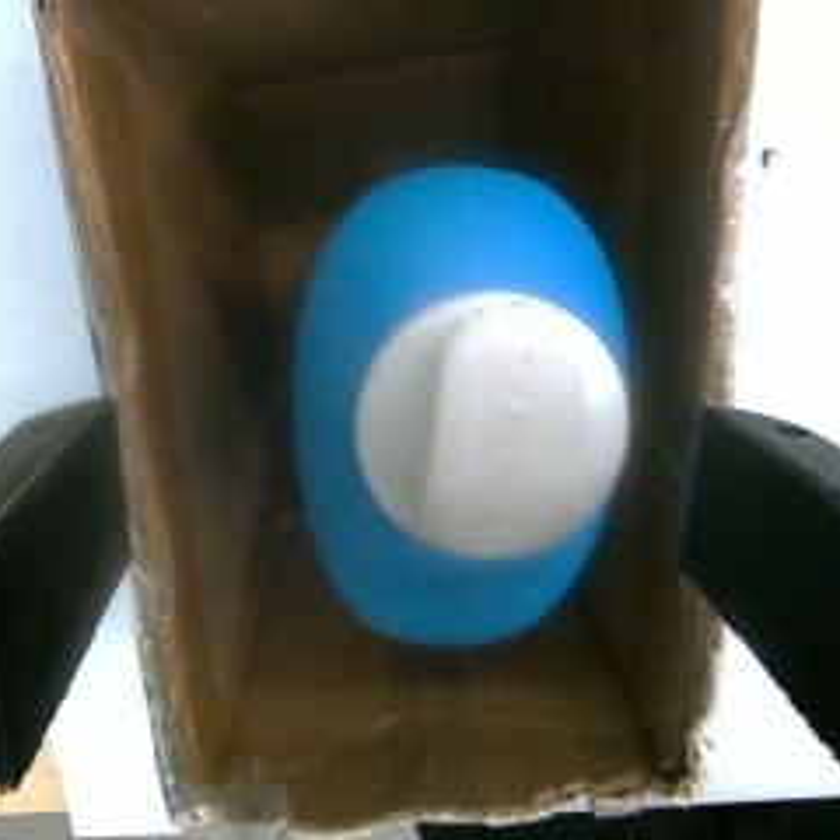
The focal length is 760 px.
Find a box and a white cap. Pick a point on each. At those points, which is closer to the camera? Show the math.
Box: pixel (337, 743), depth ≈ 15.8 cm
White cap: pixel (491, 418), depth ≈ 8.4 cm
Comparison: 8.4 < 15.8
Closer to the camera: white cap
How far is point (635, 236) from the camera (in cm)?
13.9
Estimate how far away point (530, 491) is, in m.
0.087
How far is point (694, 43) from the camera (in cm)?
11.2
